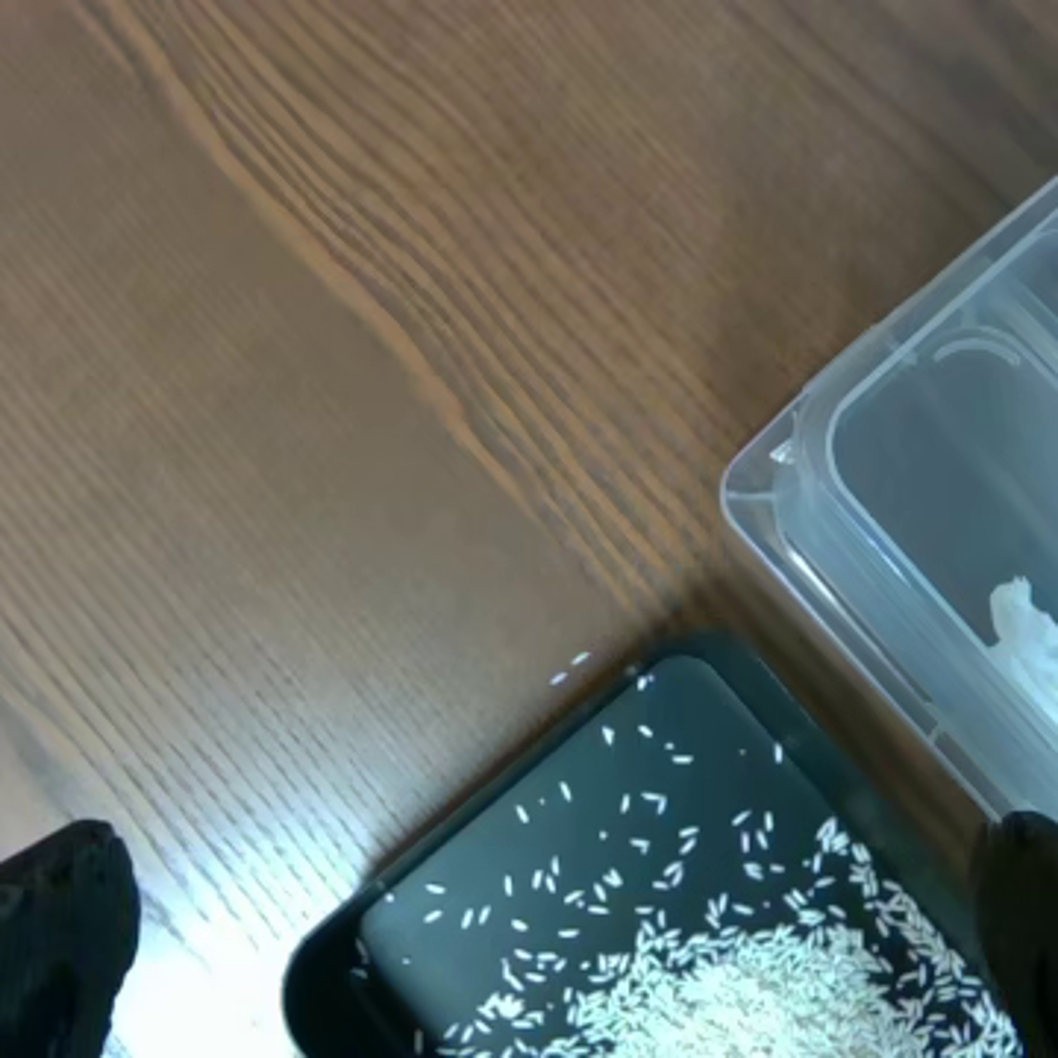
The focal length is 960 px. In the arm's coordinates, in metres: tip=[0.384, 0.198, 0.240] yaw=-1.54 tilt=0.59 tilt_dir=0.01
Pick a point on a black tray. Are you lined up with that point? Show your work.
Black tray: pixel (695, 747)
Going straight down, the gripper lands at: (527, 713)
Offset right in the picture ≈ 0.059 m
Offset up in the picture ≈ -0.011 m
Picture right, in the arm's axes = (cos(yaw), sin(yaw)) = (cos(-1.54), sin(-1.54)) = (0.031, -1.000)
Picture up, in the arm's axes = (-sin(yaw), cos(yaw)) = (1.000, 0.031)
Move = offset right × picture right + offset up × picture up = 0.059 × (0.031, -1.000) + (-0.011) × (1.000, 0.031) = (-0.009, -0.059) m
Target = tip + move = (0.384, 0.198) + (-0.009, -0.059) = (0.375, 0.139) m
Distance to move = √((-0.009)² + (-0.059)²) = 0.060 m
Lined up (within 0.02 m)? 0.060 ≥ 0.02, so no
